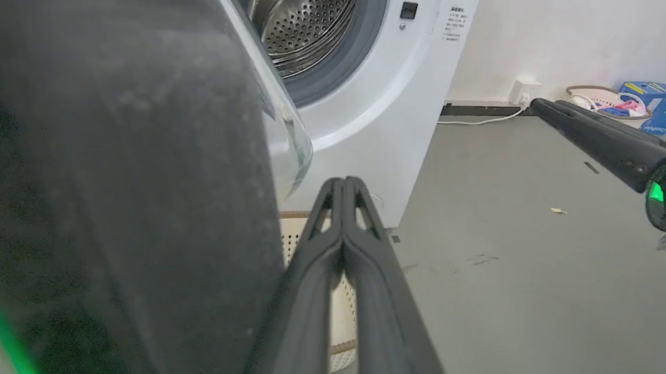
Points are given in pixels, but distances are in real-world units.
Input: How far is point 459,3 from point 449,272? Reply in plain English.
Output: Around 20.9 inches, point to point.
Input: What's the z-distance of point 580,50 from the camera? Reply in plain English.
Output: Depth: 45.2 inches.
Input: What depth would a depth sensor at the camera report for point 449,272? Reply in plain English.
Output: It's roughly 28.7 inches from the lens.
Input: How far does point 459,3 lie from the point of view of this shot? Reply in plain English.
Output: The camera is 17.4 inches from point 459,3.
Input: what is distance of point 442,12 to the camera
Reply in plain English.
Output: It's roughly 17.7 inches from the lens.
Input: Tell me how far into the scene point 525,307 sits, measured from the camera. Reply in plain English.
Output: Point 525,307 sits about 26.9 inches away.
Input: I'd like to know the distance between point 580,50 and point 442,12. Reply in plain English.
Output: My estimate is 41.7 inches.
Input: Pick the nearer of point 516,176 and point 641,73. Reply in plain English.
Output: Point 516,176 sits closer.
